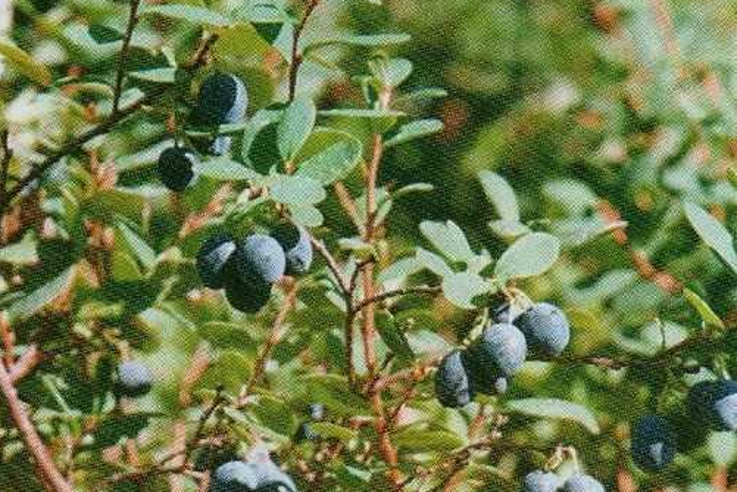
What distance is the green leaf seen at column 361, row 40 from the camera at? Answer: Somewhere near 31.5 cm.
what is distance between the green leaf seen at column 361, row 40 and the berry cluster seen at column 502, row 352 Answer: Best guess: 5.6 cm.
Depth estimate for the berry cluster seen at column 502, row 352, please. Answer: Roughly 30.6 cm from the viewpoint.
